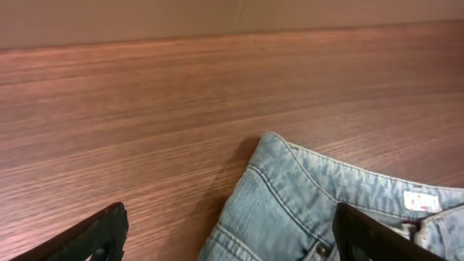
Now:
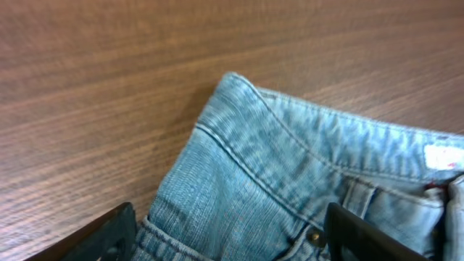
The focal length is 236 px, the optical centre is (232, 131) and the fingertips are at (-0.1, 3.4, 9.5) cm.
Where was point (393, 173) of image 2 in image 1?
[379, 210]
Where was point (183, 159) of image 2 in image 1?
[242, 188]
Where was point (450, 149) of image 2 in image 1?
[423, 195]
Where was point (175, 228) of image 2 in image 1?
[236, 232]
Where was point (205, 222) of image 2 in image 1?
[253, 231]
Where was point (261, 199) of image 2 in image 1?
[286, 220]
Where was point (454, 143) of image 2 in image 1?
[426, 191]
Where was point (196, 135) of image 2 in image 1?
[250, 173]
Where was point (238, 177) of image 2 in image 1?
[272, 203]
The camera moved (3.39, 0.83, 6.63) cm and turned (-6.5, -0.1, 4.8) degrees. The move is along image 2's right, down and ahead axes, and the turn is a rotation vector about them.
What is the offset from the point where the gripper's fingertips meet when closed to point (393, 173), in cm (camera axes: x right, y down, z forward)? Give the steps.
Match in image 1: (379, 210)
Lens distortion: small, but the point shifts too little to triangulate reliably
Estimated depth ≈ 16.2 cm
Right of the camera ≈ 11.2 cm
Down from the camera ≈ 3.0 cm
Offset = (right, down, depth) - fingertips = (11.2, 3.0, 16.2) - (-0.1, 3.4, 9.5) = (11.3, -0.4, 6.7) cm
Would closing now pinch that exact spot? no
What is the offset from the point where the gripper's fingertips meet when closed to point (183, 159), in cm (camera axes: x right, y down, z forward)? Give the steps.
Match in image 1: (242, 188)
Lens distortion: small
With the camera's turn undone = (242, 188) rotated by (6.5, 0.1, -4.8) degrees = (246, 159)
Disparity in x = 246 - 183 = 63 px
Pixels from centre = 246 - 232 = 14 px
Depth = (focal length × move right - pixels from centre × move ahead) / disparity = (236 × 3.39 - 14 × 6.63) / 63 = (800.04 - 92.82) / 63 = 707.22 / 63 = 11.2 cm
Right of the camera = (x - centre x) × depth / focal length = (183 - 232) × 11.2 / 236 = -2.3 cm
Down from the camera = (y - centre y) × depth / focal length = (159 - 131) × 11.2 / 236 = 1.3 cm
Offset = (right, down, depth) - fingertips = (-2.3, 1.3, 11.2) - (-0.1, 3.4, 9.5) = (-2.2, -2.1, 1.7) cm
Would closing now pinch that exact spot? no
